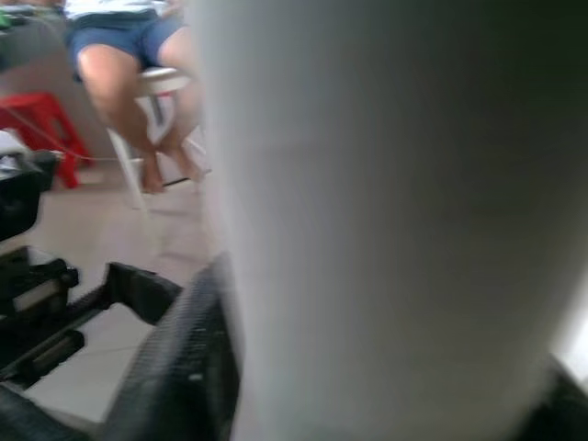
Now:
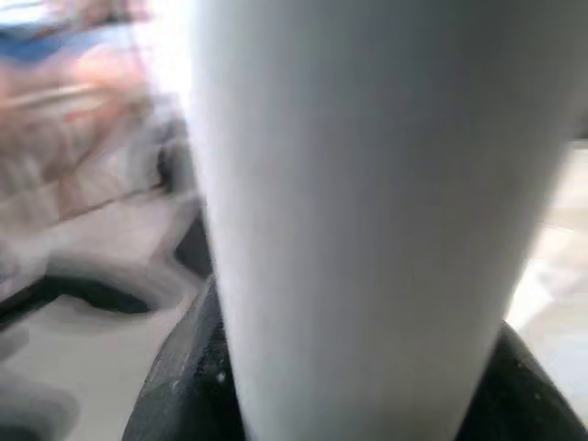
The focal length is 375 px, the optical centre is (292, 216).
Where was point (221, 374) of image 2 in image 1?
on the gripper
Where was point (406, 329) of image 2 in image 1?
out of view
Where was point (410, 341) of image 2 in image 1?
out of view
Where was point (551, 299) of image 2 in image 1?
out of view
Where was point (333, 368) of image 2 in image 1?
out of view
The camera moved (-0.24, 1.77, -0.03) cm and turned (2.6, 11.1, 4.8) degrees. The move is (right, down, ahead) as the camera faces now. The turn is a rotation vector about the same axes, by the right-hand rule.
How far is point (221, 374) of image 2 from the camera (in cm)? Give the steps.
Same point in image 1: it moves with the camera, so can't triangulate
Depth ≈ 5.9 cm
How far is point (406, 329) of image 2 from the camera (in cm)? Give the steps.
Same point in image 1: out of view, so can't triangulate
Depth ≈ 5.4 cm
